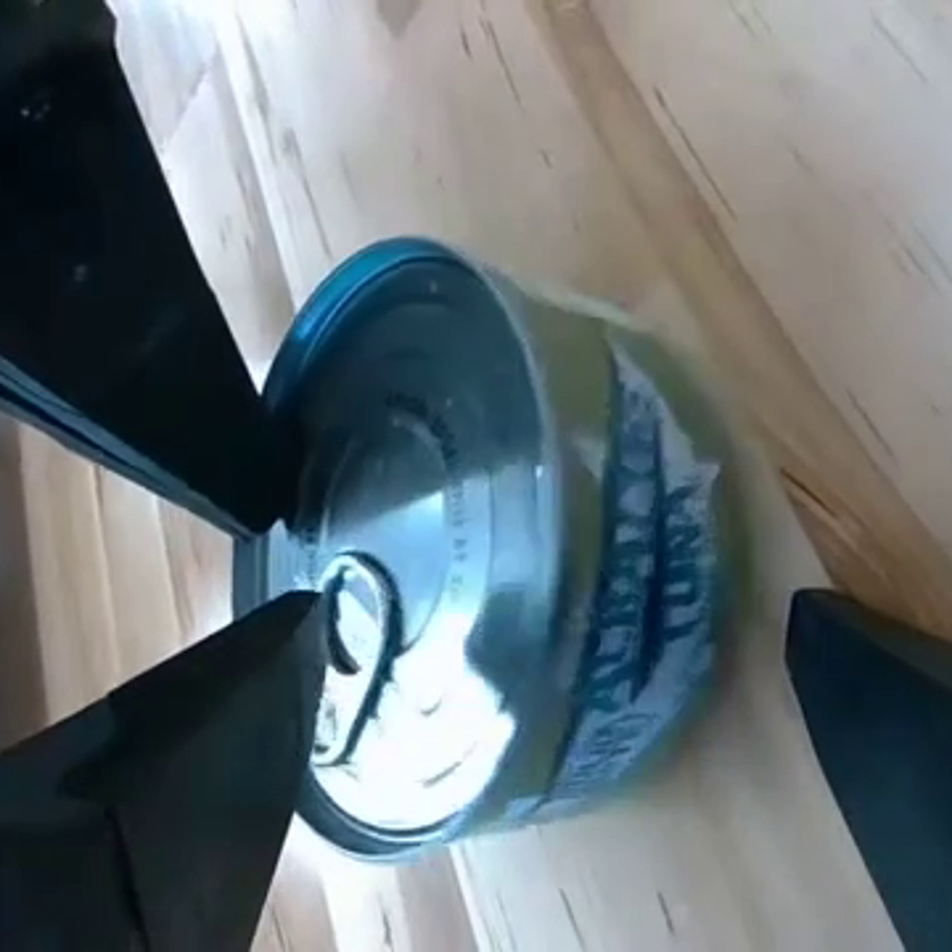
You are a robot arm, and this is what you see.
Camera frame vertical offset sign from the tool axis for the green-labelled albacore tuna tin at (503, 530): up
